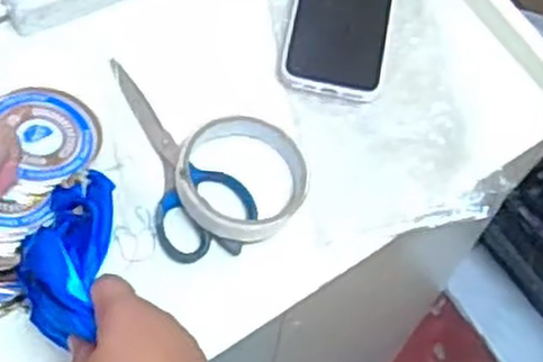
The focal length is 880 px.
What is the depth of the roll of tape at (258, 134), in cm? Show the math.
Endpoints: (174, 181), (307, 181)
Physical span ≈ 8.9 cm
Span in the image = 307 - 174 = 133 px
Distance from the camera = focal length × physical span / span in the image = 880 × 8.9 / 133 = 58.9 cm
